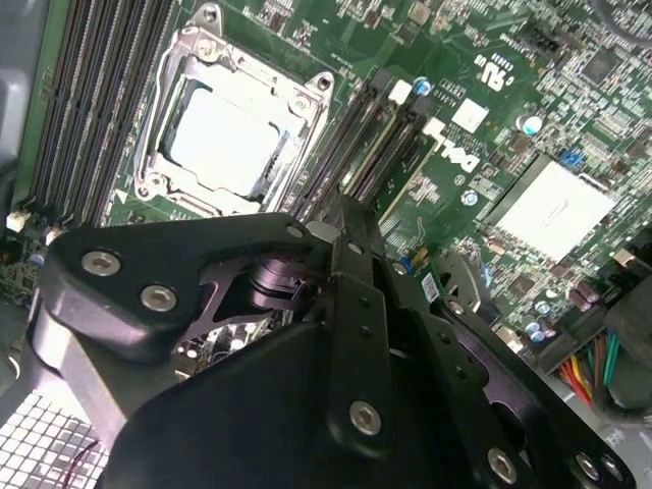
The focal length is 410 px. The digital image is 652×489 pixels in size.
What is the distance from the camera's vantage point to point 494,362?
4.24 inches

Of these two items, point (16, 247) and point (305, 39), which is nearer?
point (305, 39)

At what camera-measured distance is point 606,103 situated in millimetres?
184

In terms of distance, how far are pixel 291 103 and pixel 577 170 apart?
0.143 meters

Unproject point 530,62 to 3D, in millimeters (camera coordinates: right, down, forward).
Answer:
(91, -79, 177)

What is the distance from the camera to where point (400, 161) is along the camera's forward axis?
18.9 cm

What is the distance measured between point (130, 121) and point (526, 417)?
0.655 feet

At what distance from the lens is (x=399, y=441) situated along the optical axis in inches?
2.76

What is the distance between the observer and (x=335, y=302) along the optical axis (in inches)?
3.62

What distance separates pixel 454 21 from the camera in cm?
17.0

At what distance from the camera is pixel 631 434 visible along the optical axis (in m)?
0.199

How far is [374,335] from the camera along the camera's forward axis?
0.284 feet

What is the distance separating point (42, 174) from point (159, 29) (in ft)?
0.327

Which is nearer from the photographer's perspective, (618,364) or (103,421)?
(103,421)

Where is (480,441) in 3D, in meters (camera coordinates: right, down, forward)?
(0.027, 0.035, 0.070)

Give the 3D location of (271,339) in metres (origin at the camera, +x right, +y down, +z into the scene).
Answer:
(-0.011, 0.020, 0.082)

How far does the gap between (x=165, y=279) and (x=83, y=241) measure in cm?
1.7

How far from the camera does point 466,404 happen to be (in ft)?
0.256

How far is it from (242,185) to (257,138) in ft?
0.085

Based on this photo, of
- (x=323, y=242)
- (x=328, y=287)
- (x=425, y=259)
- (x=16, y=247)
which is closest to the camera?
(x=328, y=287)

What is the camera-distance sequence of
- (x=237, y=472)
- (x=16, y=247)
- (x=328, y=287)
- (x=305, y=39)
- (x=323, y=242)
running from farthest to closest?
(x=16, y=247)
(x=305, y=39)
(x=323, y=242)
(x=328, y=287)
(x=237, y=472)

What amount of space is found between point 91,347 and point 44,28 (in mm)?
176
